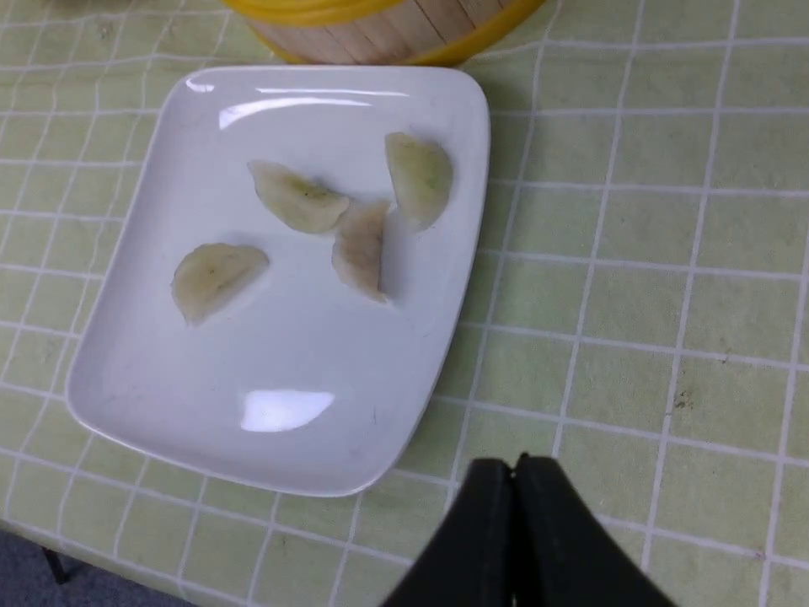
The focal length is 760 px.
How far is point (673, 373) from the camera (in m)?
0.33
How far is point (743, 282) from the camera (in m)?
0.34
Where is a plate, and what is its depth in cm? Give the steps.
Pixel: (268, 353)
Endpoints: (219, 478), (356, 67)
Span in pixels = √((356 - 219)² + (478 - 67)²) = 433 px
Real span ≈ 24.0 cm
Depth = focal length · real span / span in pixels = 760 · 24.0 / 433 = 42.1 cm
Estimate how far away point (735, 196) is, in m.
0.35
